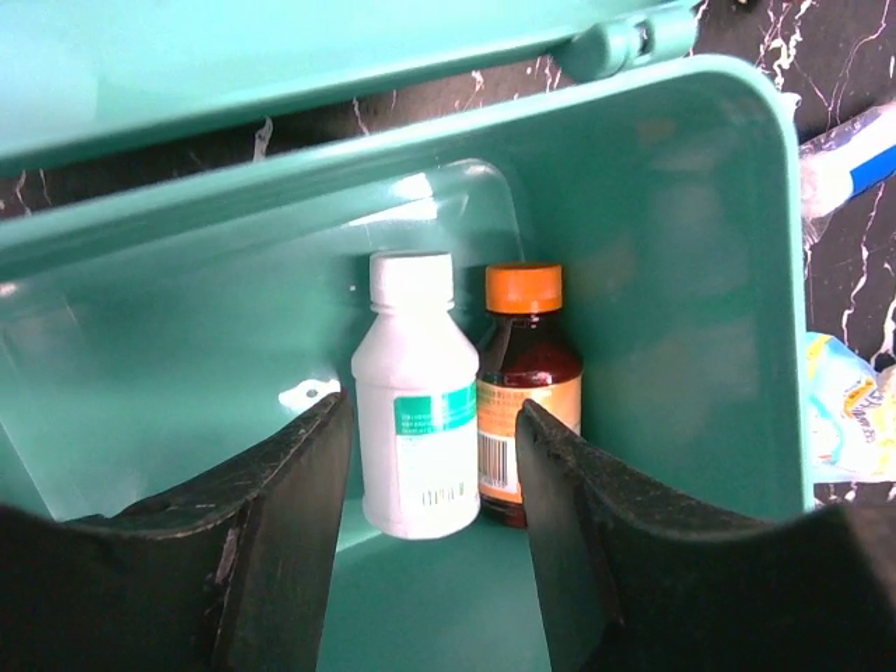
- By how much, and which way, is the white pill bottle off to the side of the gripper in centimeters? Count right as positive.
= -0.6
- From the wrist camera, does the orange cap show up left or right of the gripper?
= right
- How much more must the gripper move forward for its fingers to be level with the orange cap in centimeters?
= 6.4
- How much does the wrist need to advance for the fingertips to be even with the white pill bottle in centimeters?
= 3.0
